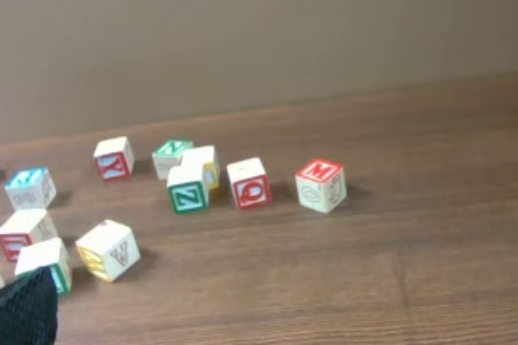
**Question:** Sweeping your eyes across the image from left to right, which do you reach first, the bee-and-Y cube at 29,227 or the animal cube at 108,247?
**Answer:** the bee-and-Y cube

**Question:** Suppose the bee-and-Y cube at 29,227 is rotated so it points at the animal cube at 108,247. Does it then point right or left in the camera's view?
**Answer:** right

